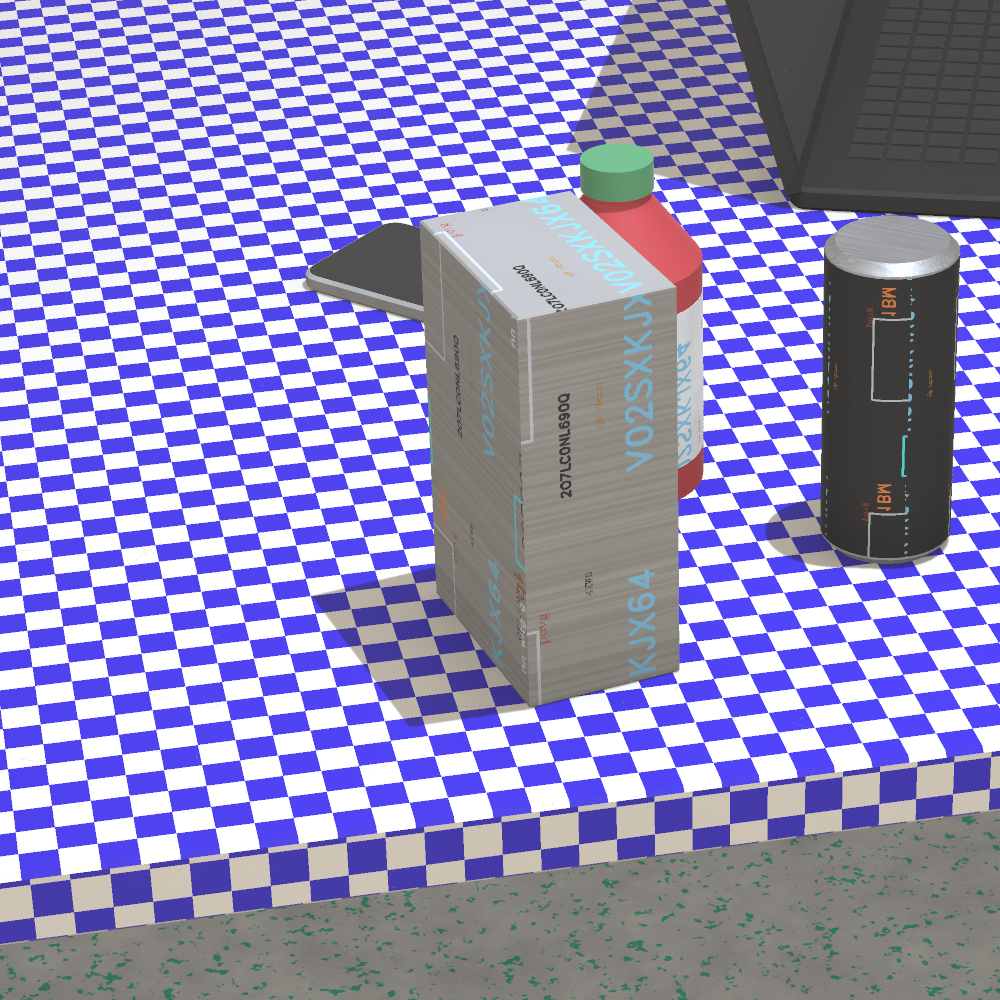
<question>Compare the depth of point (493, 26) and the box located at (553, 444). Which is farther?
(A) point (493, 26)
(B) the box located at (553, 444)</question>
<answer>A</answer>
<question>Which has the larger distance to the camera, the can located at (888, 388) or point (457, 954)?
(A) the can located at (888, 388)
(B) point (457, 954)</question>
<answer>B</answer>
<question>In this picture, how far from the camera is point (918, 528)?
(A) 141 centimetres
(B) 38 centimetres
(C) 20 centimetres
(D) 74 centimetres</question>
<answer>A</answer>
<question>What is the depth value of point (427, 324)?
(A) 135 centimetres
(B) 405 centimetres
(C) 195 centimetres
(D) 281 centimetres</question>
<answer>A</answer>
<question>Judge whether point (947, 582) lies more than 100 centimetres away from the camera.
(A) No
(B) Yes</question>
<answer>B</answer>
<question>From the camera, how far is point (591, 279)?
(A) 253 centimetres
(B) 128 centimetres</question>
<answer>B</answer>
